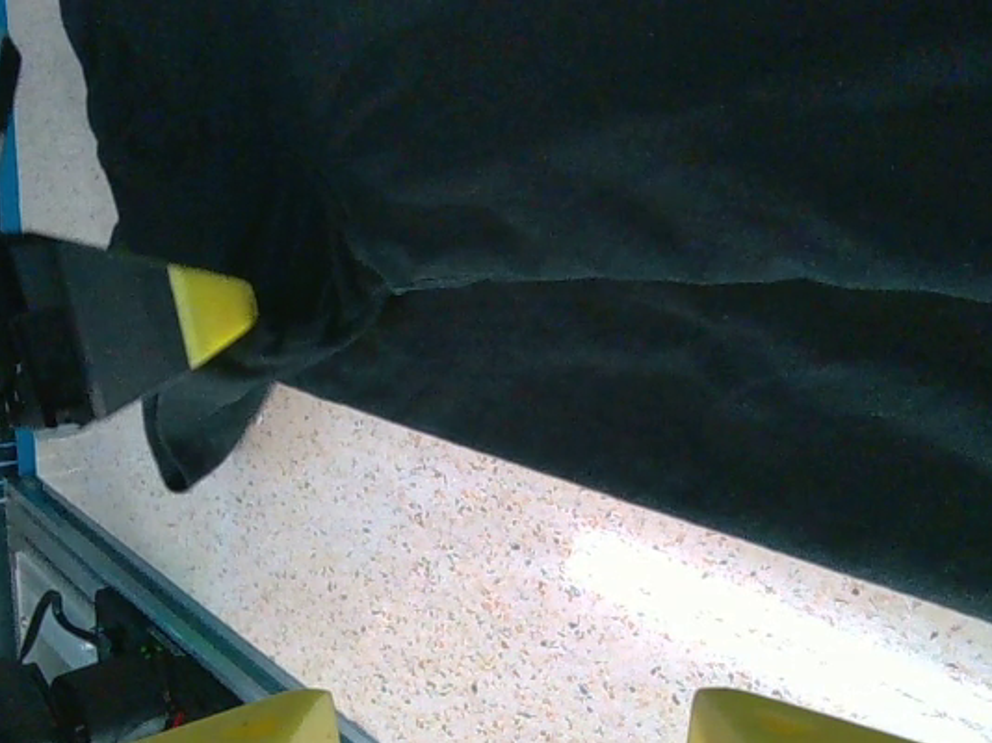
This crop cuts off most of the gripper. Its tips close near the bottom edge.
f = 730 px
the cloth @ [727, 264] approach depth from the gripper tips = 14.7 cm
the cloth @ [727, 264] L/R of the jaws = Right
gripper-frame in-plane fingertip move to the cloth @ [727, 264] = 6.4 cm to the right, 2.8 cm up
